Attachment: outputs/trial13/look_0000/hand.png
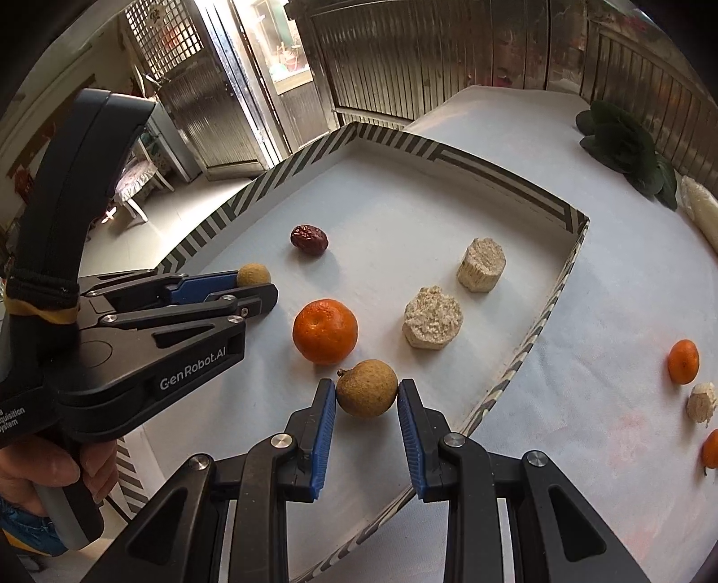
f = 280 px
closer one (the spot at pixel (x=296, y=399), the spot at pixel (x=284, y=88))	The spot at pixel (x=296, y=399).
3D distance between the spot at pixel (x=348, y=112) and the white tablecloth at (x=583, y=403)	108.4 centimeters.
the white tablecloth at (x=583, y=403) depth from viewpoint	11.4 centimeters.
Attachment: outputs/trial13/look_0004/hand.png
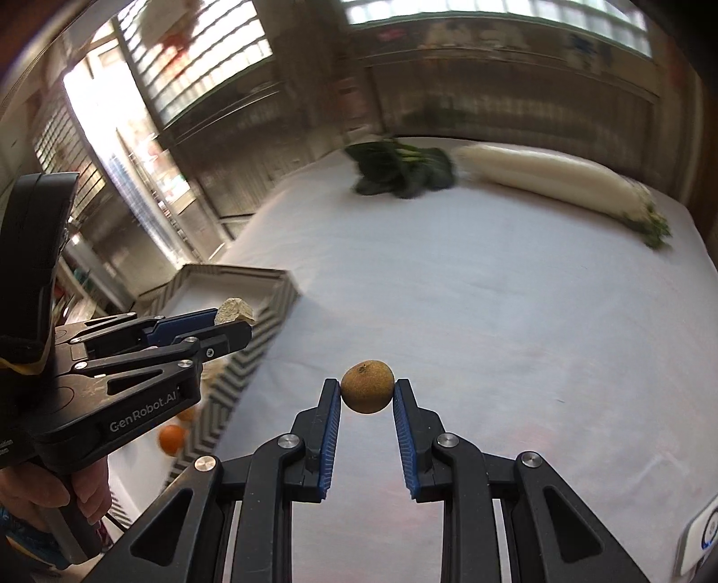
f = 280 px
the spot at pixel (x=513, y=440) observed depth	16.0 centimeters.
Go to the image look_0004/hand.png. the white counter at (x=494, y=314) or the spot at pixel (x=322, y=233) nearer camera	The white counter at (x=494, y=314).
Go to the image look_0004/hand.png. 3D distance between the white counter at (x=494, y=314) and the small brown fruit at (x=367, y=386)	16.1 centimeters.
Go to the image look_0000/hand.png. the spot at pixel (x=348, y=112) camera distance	81.4 centimeters.
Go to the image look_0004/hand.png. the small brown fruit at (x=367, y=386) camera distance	11.5 centimeters.
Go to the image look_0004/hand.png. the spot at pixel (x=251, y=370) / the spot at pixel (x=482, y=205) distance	34.0 centimeters.
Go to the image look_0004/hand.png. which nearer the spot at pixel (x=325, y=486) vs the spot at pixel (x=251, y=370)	The spot at pixel (x=325, y=486).
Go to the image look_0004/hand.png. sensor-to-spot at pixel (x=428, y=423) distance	8.8 centimeters.
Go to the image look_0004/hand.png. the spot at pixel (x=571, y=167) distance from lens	24.3 centimeters.
